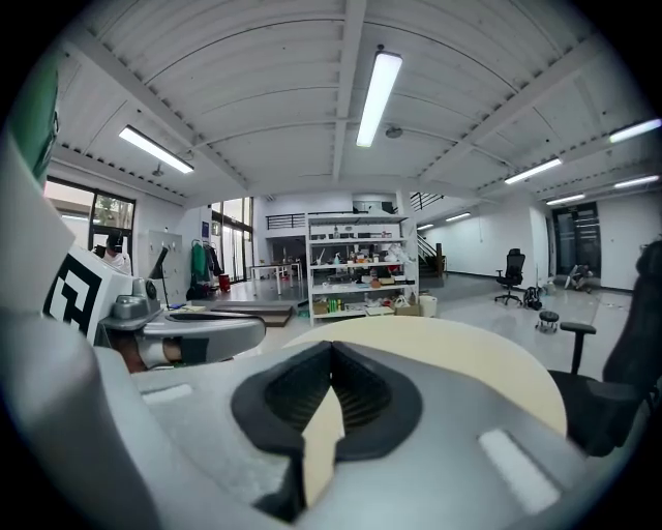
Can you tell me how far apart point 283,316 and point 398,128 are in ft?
10.70

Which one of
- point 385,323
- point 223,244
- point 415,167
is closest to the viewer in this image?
point 385,323

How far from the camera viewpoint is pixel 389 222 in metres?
2.99

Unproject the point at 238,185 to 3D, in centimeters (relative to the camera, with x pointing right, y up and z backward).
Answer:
(-186.5, 154.7, -259.6)

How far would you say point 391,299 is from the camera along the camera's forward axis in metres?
2.75

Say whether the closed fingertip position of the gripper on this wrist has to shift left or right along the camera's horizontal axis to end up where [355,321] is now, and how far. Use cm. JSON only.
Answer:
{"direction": "right", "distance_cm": 13.9}

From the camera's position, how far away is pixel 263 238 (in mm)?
5132

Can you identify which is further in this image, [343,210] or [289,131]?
[343,210]

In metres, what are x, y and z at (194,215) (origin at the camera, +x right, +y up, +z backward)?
(-3.772, 1.324, -3.315)

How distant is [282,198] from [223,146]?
3.59m

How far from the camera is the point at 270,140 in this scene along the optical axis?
5.871ft

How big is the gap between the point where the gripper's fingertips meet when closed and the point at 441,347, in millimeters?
692

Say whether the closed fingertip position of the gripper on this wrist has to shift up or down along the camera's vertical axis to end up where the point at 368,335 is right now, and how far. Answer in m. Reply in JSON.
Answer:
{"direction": "down", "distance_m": 0.298}

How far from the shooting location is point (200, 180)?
93.01 inches

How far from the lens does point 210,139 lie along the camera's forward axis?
4.733 feet

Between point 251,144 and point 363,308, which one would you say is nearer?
point 251,144

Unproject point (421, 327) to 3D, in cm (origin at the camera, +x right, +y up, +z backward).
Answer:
(47.1, -33.8, -72.9)

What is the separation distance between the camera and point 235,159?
205.9cm

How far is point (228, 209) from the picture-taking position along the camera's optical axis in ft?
16.01

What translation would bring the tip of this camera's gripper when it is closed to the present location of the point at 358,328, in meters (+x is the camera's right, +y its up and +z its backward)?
(0.144, -0.296, -0.692)

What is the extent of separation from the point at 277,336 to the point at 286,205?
444.6 cm

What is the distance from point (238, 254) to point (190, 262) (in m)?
2.14

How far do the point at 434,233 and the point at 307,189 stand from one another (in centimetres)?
512.3

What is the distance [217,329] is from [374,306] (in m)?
2.84

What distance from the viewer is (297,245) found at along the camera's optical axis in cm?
555.6

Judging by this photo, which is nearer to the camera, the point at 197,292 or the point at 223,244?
the point at 197,292

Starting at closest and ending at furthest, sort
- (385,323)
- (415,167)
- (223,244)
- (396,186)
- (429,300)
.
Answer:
(385,323), (429,300), (415,167), (396,186), (223,244)
